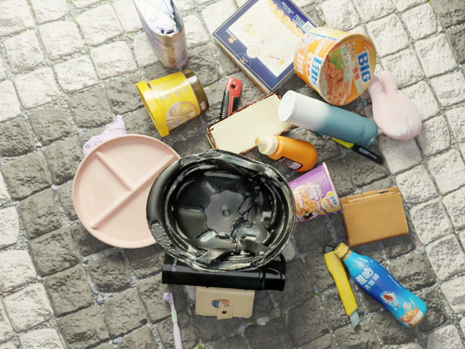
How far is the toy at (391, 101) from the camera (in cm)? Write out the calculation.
Opposite edges: (372, 77), (415, 136)
Real size across the view: about 15.6 cm
Size in the image = sqrt((415 - 372)^2 + (136 - 77)^2) = 73 px
Focal length: about 510 px
Depth = focal length * real size / size in the image = 510 * 15.6 / 73 = 109.0 cm
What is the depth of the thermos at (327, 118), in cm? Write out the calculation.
Opposite edges: (279, 103), (376, 136)
Real size across the view: about 21.1 cm
Size in the image = sqrt((376 - 279)^2 + (136 - 103)^2) = 102 px
Depth = focal length * real size / size in the image = 510 * 21.1 / 102 = 105.5 cm
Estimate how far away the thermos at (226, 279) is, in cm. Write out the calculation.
Opposite edges: (161, 272), (286, 272)
Real size across the view: about 25.3 cm
Size in the image = 286 - 161 = 125 px
Depth = focal length * real size / size in the image = 510 * 25.3 / 125 = 103.2 cm
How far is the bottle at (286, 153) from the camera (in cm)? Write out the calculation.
Opposite edges: (256, 137), (314, 166)
Real size across the view: about 13.1 cm
Size in the image = sqrt((314 - 256)^2 + (166 - 137)^2) = 65 px
Depth = focal length * real size / size in the image = 510 * 13.1 / 65 = 102.8 cm
